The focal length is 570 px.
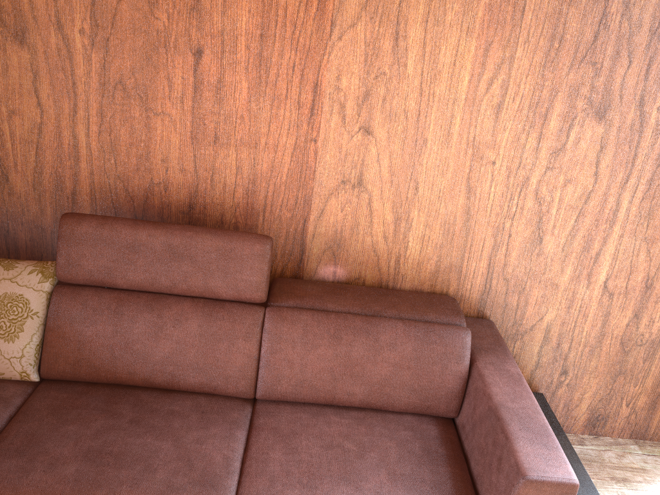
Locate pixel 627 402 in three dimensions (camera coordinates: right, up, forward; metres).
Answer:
(1.11, -0.59, 2.20)

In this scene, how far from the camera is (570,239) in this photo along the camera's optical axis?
195 centimetres

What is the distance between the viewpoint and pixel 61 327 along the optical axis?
1665mm

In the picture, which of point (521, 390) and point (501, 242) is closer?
point (521, 390)

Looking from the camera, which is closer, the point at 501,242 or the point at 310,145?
the point at 310,145

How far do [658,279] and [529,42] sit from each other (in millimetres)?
958

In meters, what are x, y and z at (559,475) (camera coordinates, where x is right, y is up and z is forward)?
(0.52, -0.53, 1.34)

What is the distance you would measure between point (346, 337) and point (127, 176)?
87 cm

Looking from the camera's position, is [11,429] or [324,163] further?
[324,163]

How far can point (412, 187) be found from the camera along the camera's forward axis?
1867 millimetres

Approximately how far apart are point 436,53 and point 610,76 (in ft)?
1.78

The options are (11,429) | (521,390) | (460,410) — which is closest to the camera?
(11,429)

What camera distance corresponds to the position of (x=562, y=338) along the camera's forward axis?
209cm

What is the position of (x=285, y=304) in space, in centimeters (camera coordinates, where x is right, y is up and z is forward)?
(-17, -17, 179)

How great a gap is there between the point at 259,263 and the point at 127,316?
1.36 feet

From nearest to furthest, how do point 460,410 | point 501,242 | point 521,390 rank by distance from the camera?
point 521,390
point 460,410
point 501,242

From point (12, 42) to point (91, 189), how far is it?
0.48 meters

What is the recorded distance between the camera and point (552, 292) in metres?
2.02

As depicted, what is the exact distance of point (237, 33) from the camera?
1682mm

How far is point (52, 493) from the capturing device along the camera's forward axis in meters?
1.32

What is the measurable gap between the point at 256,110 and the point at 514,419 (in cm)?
116

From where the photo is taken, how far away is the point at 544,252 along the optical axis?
6.44 ft

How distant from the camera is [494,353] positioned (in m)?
1.82
